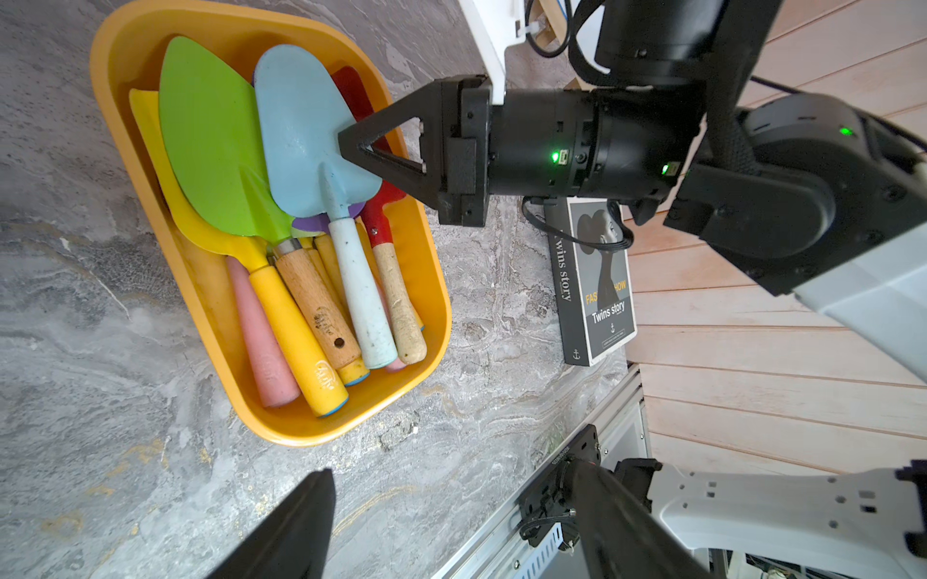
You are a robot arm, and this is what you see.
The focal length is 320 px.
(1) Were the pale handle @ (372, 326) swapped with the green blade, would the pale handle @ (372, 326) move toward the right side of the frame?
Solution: No.
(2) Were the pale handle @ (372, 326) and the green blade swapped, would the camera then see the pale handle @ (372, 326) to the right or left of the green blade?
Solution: Left.
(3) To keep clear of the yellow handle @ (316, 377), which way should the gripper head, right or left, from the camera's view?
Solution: Right.
